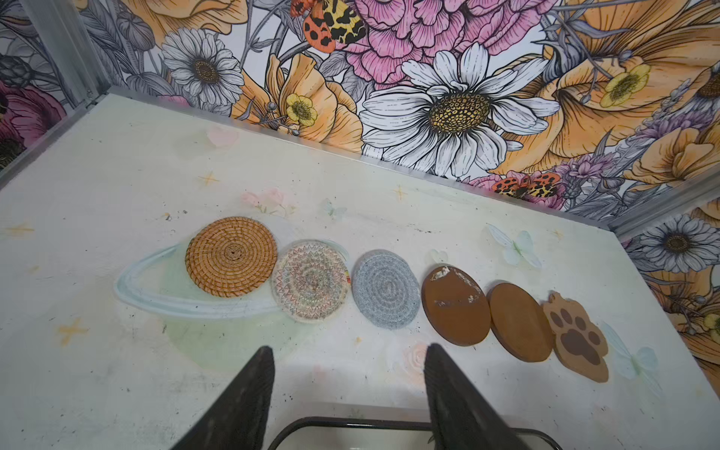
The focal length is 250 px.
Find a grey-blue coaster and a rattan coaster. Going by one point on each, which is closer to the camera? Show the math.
Grey-blue coaster: pixel (386, 288), depth ≈ 36.4 cm
Rattan coaster: pixel (231, 255), depth ≈ 33.0 cm
Comparison: 33.0 < 36.4
Closer: rattan coaster
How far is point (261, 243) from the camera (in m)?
0.350
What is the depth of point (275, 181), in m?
0.422
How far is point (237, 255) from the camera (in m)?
0.332
